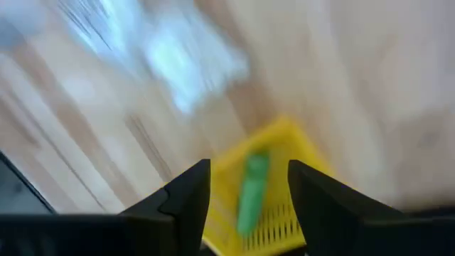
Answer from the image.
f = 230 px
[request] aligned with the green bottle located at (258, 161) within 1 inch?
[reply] No
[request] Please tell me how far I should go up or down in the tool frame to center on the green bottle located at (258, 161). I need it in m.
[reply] Down: 0.059 meters
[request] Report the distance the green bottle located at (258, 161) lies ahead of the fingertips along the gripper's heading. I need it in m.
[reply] 0.117 meters
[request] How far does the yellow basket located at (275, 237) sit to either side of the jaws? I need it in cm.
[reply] Right: 4.0 centimeters
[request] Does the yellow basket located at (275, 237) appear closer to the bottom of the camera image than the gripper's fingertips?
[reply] Yes
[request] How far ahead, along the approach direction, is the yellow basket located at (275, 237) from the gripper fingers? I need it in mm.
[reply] 94 millimeters
